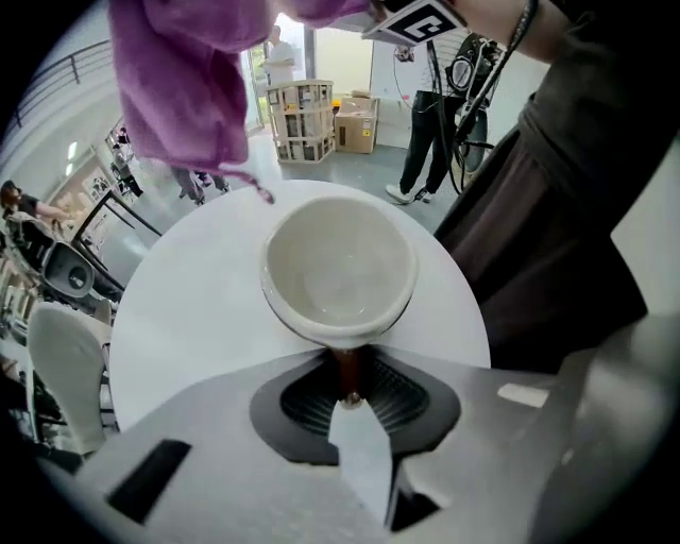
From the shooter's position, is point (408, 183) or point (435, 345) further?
point (408, 183)

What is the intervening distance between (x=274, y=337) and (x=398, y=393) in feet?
0.38

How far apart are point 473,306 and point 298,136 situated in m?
2.17

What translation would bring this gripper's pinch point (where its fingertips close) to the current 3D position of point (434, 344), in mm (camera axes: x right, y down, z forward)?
(82, 23, 31)

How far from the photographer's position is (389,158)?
194.2 cm

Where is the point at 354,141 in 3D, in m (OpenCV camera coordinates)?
(0.138, -1.720, 1.836)

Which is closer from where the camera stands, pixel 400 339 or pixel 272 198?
pixel 400 339

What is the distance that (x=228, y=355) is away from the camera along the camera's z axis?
123 millimetres

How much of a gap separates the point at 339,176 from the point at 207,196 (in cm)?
154.0

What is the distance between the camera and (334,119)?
1640 millimetres

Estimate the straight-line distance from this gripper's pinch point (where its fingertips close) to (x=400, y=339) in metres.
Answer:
0.06

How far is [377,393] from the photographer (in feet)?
0.29

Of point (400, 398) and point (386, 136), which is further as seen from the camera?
point (386, 136)

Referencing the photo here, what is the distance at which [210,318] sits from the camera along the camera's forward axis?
139mm

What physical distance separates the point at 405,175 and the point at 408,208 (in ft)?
1.02

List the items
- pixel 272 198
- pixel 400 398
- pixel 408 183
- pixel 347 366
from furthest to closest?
pixel 408 183, pixel 272 198, pixel 347 366, pixel 400 398

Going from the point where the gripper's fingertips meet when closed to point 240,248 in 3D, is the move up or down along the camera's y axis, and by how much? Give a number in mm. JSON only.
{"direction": "up", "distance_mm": 81}

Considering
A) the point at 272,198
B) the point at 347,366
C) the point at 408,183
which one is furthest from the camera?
the point at 408,183

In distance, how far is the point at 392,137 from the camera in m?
2.07

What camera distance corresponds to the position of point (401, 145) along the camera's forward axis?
84.50 inches

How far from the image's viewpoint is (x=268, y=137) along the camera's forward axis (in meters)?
2.28

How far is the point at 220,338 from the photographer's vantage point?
5.13 inches

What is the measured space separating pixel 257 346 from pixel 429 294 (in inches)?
7.41

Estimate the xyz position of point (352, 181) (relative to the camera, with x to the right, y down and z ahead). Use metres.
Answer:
(0.087, -0.944, 1.595)

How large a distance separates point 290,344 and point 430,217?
162.7cm

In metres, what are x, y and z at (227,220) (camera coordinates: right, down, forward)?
(-0.180, -0.076, 0.213)

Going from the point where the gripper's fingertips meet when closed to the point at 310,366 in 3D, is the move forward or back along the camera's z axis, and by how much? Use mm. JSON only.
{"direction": "back", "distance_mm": 34}
